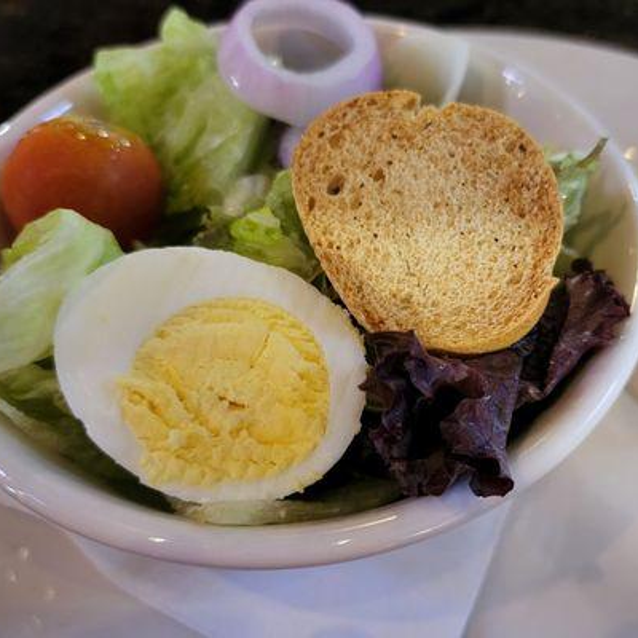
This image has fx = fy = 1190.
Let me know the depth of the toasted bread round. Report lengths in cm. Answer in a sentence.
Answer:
The z-distance from the camera to the toasted bread round is 22.0cm.
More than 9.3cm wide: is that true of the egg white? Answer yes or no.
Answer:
no
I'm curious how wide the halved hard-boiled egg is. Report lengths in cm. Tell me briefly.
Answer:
In reality, the halved hard-boiled egg is 4.2cm wide.
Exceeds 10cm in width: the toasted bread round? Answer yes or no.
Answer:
no
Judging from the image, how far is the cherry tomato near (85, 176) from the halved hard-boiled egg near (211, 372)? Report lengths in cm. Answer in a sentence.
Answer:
As the crow flies, the cherry tomato near (85, 176) to the halved hard-boiled egg near (211, 372) is 5.4cm.
